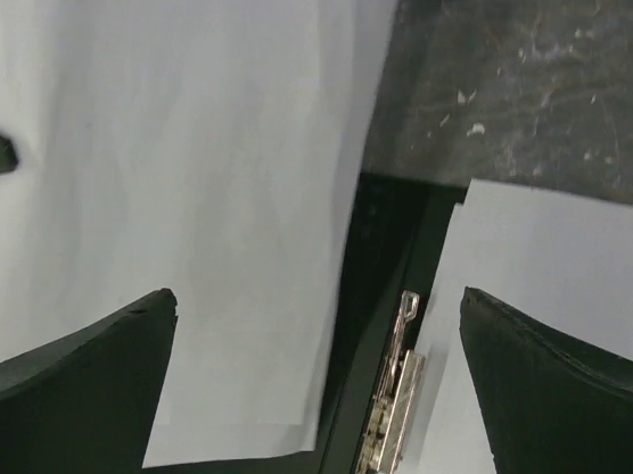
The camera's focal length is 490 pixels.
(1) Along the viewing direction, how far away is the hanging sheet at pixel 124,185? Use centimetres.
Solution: Roughly 22.4 centimetres from the viewpoint.
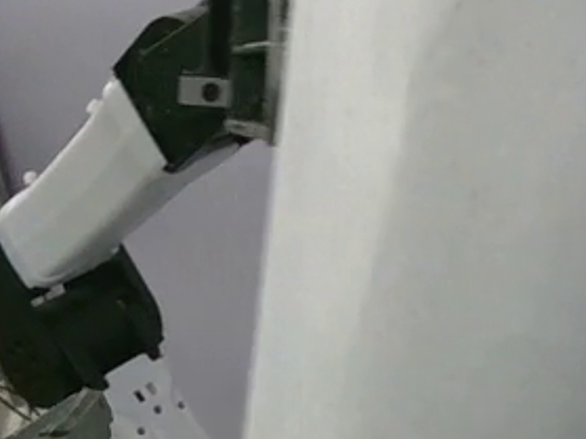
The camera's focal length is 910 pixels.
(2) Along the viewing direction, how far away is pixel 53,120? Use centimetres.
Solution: Roughly 85.6 centimetres from the viewpoint.
